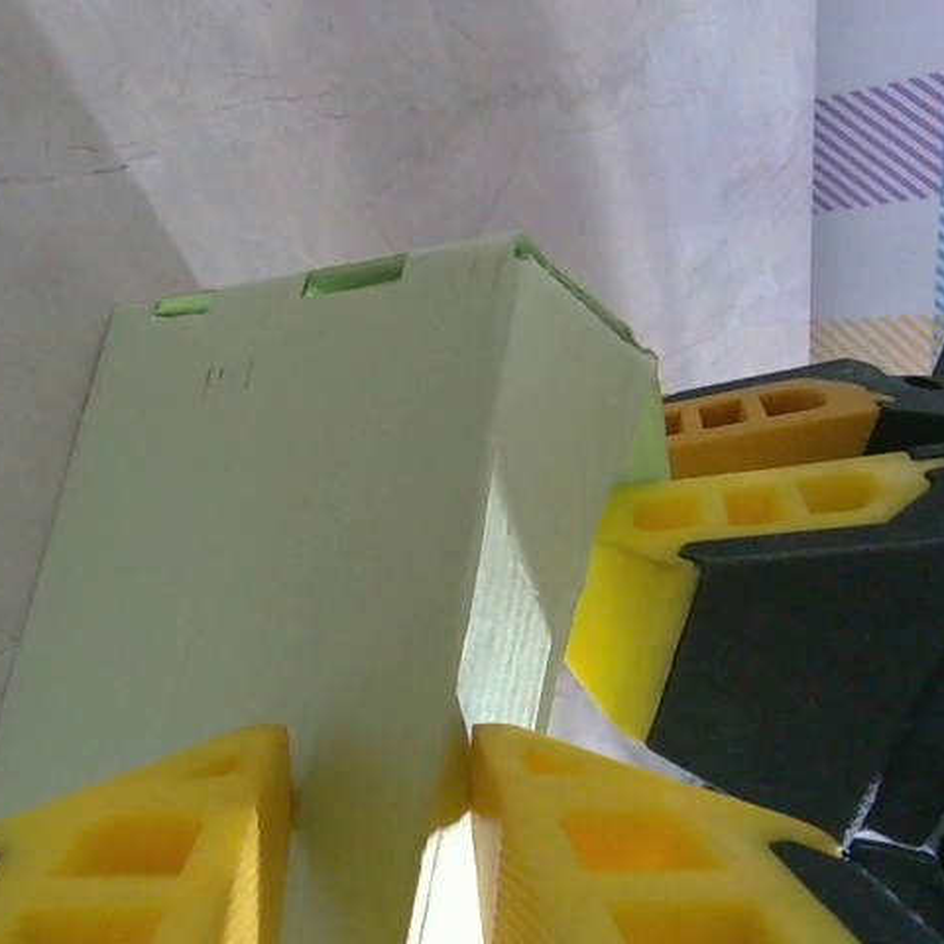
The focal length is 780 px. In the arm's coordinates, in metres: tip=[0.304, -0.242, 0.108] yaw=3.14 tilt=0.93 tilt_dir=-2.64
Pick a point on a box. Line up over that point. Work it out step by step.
Box: pixel (284, 533)
Where the gripper would land: (376, 766)
Gap right in the image ~ 0.003 m
Gap up in the image ~ 0.026 m
Image right, in the arm's axes = (cos(yaw), sin(yaw)) = (cos(3.14), sin(3.14)) = (-1.000, 0.002)
Image up, in the arm's axes = (-sin(yaw), cos(yaw)) = (-0.002, -1.000)
Move = gap right * image right + gap up * image up = 0.003 * (-1.000, 0.002) + 0.026 * (-0.002, -1.000) = (-0.003, -0.026) m
Goal = tip + move = (0.304, -0.242) + (-0.003, -0.026) = (0.301, -0.268) m
Distance to move = sqrt((-0.003)**2 + (-0.026)**2) = 0.026 m
Lined up before the move (within 0.02 m)? 0.026 >= 0.02, so no
